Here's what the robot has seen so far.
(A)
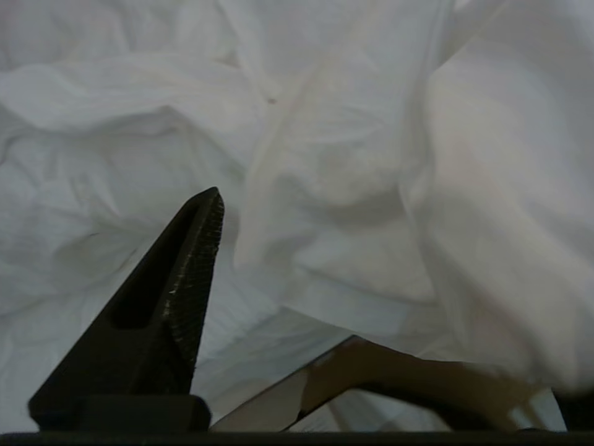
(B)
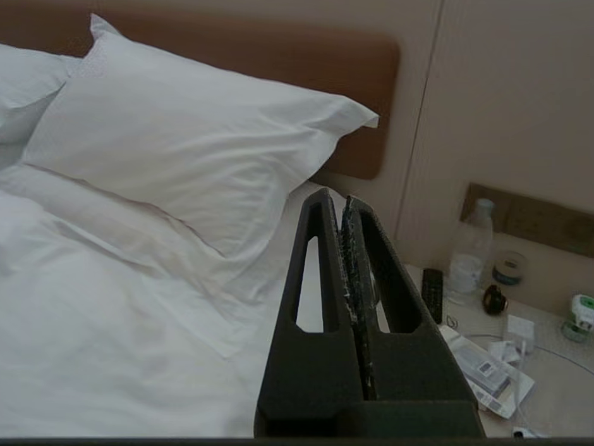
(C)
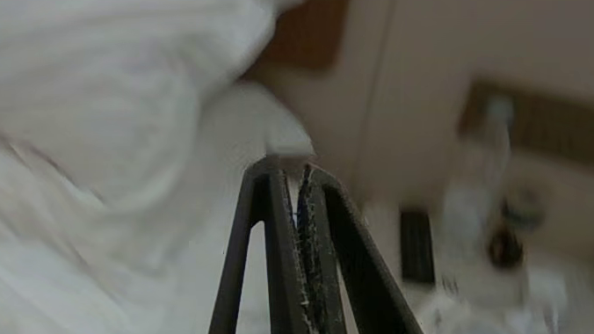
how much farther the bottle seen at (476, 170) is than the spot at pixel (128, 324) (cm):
21.9
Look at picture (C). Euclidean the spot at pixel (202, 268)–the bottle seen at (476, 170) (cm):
38.9
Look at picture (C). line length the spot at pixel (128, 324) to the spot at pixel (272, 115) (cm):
38.6
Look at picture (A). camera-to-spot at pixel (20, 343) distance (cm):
71.2
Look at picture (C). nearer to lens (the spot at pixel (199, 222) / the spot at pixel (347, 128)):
spot at pixel (199, 222)
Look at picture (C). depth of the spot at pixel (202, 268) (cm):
64.6
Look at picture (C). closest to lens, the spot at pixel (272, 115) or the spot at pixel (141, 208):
spot at pixel (141, 208)
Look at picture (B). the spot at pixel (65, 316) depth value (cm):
52.6
